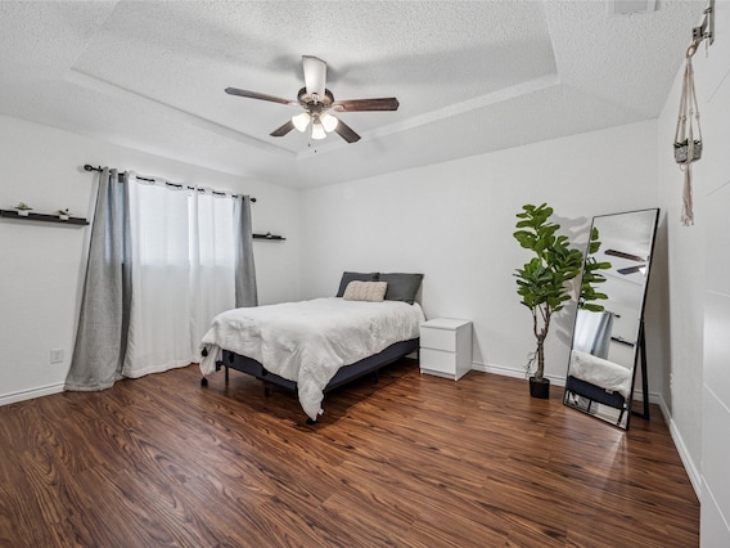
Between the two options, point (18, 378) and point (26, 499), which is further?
point (18, 378)

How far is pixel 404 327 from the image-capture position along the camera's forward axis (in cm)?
346

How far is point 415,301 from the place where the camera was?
3.97 metres

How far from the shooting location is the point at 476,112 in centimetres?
275

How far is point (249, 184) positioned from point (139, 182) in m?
1.33

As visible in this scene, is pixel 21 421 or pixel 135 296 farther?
pixel 135 296

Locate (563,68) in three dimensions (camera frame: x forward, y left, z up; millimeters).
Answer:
(2111, -1270, 1307)

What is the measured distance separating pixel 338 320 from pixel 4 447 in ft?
7.31

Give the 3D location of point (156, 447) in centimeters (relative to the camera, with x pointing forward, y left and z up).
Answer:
(209, 129, -107)

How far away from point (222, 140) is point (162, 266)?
1.53 meters

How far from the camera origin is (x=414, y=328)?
11.9ft

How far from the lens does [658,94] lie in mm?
2287

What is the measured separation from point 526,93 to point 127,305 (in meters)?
4.11

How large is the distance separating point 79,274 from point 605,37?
4386mm

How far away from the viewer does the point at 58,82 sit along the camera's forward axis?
2.35 metres

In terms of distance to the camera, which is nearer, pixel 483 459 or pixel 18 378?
pixel 483 459

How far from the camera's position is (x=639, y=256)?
7.92 ft

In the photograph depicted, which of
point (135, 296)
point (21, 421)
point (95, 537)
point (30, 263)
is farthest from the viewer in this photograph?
point (135, 296)

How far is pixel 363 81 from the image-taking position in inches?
97.6

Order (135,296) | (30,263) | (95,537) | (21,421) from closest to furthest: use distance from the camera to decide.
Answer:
(95,537)
(21,421)
(30,263)
(135,296)

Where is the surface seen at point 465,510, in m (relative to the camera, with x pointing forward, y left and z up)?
(1.53, -0.47, -1.09)

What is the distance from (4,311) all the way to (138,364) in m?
1.10

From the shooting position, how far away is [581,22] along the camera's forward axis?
65.8 inches
